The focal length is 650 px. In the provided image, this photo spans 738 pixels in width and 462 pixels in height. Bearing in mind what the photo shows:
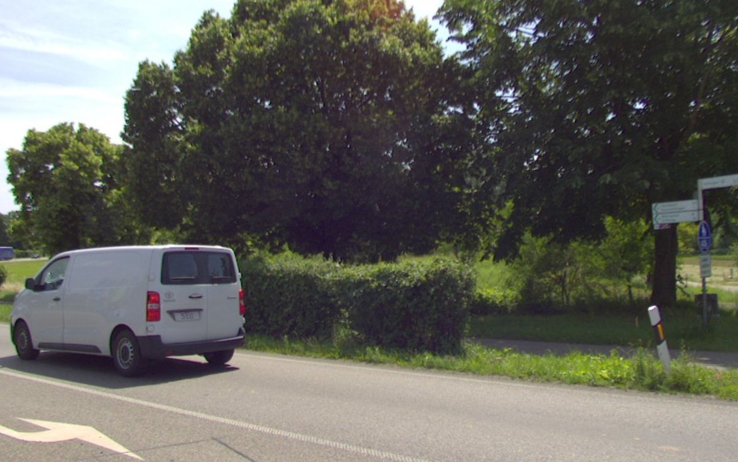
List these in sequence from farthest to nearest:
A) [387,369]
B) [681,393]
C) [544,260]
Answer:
[544,260] > [387,369] > [681,393]

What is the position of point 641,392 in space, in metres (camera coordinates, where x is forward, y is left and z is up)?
(7.98, -3.31, -1.91)

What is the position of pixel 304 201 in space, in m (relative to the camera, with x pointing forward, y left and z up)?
(16.81, 1.70, 0.73)

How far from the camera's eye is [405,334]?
1149 cm

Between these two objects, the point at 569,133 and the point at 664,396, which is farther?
the point at 569,133

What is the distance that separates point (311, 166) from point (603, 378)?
911cm

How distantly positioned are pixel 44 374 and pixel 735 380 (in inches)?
383

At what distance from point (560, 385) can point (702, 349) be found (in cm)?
489

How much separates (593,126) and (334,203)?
6.35 metres

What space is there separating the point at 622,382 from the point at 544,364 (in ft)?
5.86

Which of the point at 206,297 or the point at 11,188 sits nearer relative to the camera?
the point at 206,297

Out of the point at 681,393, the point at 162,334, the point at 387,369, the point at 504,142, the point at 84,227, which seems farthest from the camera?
the point at 84,227

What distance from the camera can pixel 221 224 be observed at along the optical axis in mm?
16921

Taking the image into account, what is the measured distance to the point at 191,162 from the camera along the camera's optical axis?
626 inches

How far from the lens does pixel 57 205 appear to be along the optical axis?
2987 cm

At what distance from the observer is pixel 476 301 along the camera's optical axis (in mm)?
10910

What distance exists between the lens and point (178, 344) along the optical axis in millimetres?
8252

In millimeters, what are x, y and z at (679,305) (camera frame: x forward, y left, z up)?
(19065, -8918, -2098)

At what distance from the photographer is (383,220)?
1780 centimetres

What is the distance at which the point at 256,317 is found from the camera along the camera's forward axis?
9.14m

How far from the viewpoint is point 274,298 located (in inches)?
375

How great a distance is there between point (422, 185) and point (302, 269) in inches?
328

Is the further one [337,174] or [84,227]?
[84,227]
